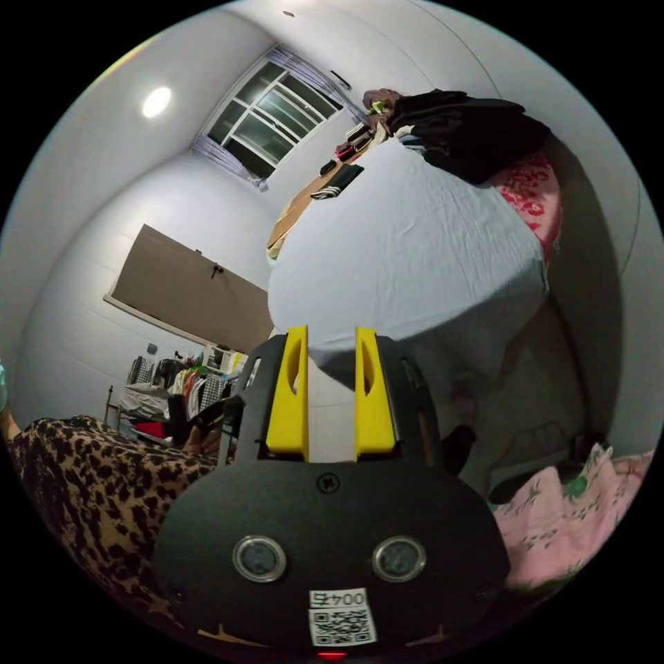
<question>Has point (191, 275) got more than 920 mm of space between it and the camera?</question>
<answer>Yes.</answer>
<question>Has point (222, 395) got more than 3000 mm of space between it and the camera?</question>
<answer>No.</answer>
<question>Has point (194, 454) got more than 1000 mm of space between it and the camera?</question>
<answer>No.</answer>
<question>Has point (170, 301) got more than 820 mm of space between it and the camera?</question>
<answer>Yes.</answer>
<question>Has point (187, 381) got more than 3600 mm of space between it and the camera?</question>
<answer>No.</answer>
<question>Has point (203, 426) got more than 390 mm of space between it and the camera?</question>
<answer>Yes.</answer>
